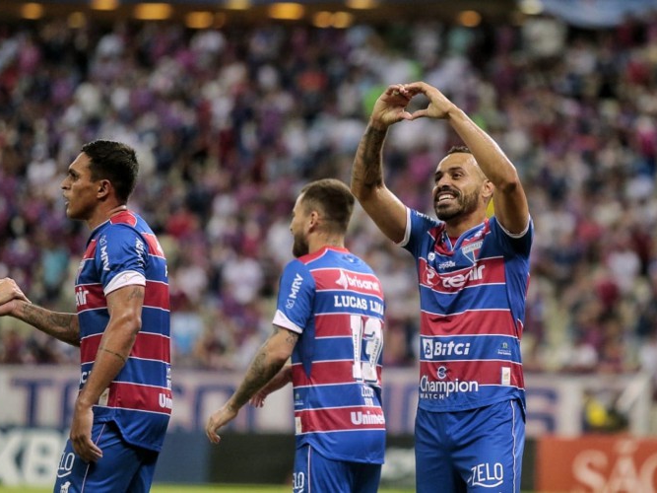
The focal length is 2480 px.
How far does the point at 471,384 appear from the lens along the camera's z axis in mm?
13235

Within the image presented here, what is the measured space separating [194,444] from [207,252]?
11.3 meters

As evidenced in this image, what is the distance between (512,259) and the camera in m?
13.5

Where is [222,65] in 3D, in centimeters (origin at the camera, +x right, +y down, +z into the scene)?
(-226, -383, 5268)

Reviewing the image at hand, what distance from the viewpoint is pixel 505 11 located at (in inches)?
2169

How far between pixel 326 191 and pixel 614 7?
3616 cm

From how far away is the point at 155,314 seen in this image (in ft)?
42.7

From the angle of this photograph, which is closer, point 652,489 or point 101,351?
point 101,351

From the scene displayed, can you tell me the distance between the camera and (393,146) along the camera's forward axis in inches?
1811

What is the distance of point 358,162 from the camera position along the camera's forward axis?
14492 millimetres

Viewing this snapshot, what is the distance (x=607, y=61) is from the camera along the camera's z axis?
164 feet

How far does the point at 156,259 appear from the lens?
13116mm

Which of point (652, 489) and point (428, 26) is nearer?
point (652, 489)

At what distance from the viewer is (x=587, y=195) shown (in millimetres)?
42725

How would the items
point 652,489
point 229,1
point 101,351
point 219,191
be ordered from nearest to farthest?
point 101,351
point 652,489
point 219,191
point 229,1

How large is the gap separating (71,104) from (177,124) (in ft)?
8.62

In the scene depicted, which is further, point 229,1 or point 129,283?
point 229,1

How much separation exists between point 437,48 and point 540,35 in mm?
2190

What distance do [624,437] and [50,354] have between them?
10.8 m

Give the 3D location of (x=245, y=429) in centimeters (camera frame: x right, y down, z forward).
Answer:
(-113, 249, 3384)

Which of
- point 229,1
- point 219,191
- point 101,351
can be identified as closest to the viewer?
point 101,351

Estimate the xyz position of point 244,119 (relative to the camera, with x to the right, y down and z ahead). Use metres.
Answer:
(-1.67, -2.52, 49.47)

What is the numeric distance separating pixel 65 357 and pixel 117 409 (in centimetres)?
2551
